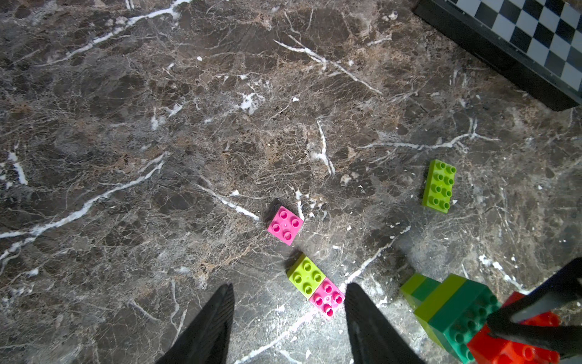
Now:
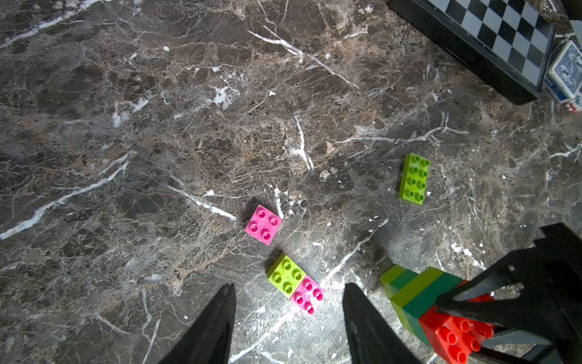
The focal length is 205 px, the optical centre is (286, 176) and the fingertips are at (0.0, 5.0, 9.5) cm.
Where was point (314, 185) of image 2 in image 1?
[335, 189]
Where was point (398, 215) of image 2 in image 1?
[421, 223]
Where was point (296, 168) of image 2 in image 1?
[317, 172]
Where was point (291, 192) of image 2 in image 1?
[312, 195]
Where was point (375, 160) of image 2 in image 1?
[398, 166]
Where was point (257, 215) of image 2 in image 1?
[279, 216]
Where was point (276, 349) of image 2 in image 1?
[295, 349]
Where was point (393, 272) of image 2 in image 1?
[414, 280]
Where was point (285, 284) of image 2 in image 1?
[305, 285]
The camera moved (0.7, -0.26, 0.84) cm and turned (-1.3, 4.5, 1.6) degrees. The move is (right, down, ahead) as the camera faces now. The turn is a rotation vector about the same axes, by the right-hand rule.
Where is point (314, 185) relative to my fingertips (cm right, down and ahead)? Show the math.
Same point in image 1: (335, 189)
Lens distortion: small
Corrected for the turn = (335, 189) rotated by (1.3, -4.5, -1.6) degrees = (318, 183)
Shift in x = 318 - 314 = 4 px, too small to triangulate
Depth by eye ≈ 26.5 cm
Right of the camera = (x - centre x) * depth / focal length = (314 - 286) * 26.5 / 205 = 3.6 cm
Down from the camera = (y - centre y) * depth / focal length = (185 - 176) * 26.5 / 205 = 1.2 cm
From the fingertips = (right, down, depth) - fingertips = (3.6, 1.2, 26.5) - (0.0, 5.0, 9.5) = (3.6, -3.8, 17.0) cm
Between the fingers? no
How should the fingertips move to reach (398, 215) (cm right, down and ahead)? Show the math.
Same point in image 1: (421, 223)
Lens distortion: small
Corrected for the turn = (421, 223) rotated by (1.3, -4.5, -1.6) degrees = (400, 213)
Shift in x = 400 - 398 = 2 px, too small to triangulate
Depth by eye ≈ 28.5 cm
Right of the camera ≈ 15.7 cm
Down from the camera ≈ 5.1 cm
From the fingertips = (right, down, depth) - fingertips = (15.7, 5.1, 28.5) - (0.0, 5.0, 9.5) = (15.7, 0.1, 19.0) cm
Between the fingers? no
